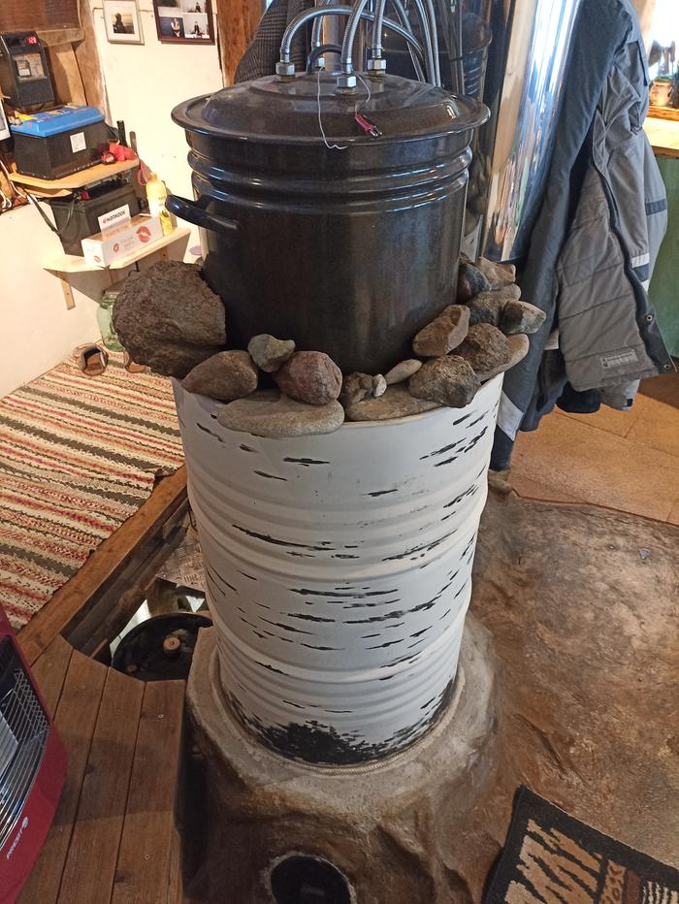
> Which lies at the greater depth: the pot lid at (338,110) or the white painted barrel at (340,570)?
white painted barrel
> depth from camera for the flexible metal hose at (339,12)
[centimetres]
147
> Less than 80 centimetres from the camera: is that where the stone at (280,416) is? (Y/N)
N
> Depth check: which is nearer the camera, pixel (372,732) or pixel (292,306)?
pixel (292,306)
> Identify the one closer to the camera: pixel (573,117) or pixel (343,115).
pixel (343,115)
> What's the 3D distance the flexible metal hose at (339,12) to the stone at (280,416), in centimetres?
65
